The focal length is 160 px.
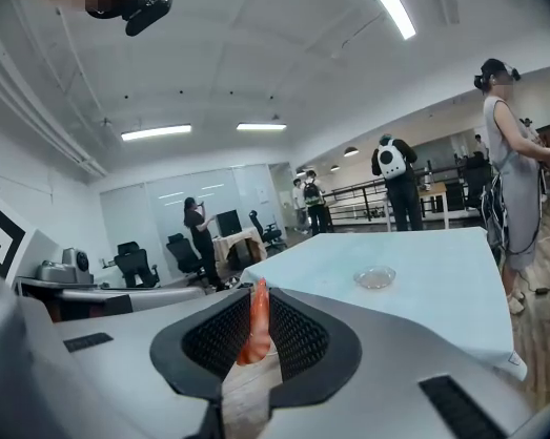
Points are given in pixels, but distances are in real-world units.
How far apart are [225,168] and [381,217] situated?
3.951 metres

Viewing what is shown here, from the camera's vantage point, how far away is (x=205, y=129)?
11.240 feet

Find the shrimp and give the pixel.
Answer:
[257,330]

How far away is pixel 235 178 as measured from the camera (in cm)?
380.2

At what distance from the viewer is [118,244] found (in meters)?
2.412

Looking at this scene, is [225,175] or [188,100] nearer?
[188,100]

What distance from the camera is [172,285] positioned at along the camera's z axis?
284.0 cm

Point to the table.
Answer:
(440, 281)

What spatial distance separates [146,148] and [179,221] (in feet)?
6.093

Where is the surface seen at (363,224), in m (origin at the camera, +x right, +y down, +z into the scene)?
(2.244, 0.138, 3.798)

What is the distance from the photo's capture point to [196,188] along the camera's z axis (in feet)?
10.902

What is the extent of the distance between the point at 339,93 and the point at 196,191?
13.268 feet

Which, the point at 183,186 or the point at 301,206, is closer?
the point at 183,186

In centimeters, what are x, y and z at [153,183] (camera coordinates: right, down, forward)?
(-263.7, -76.3, 284.0)

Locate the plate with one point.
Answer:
(377,277)

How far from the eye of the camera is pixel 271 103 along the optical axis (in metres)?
3.369

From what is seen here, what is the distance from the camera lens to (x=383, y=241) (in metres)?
0.860

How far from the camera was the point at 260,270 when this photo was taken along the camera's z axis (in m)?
0.964

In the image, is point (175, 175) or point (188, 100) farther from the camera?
point (175, 175)

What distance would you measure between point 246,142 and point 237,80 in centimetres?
172.1
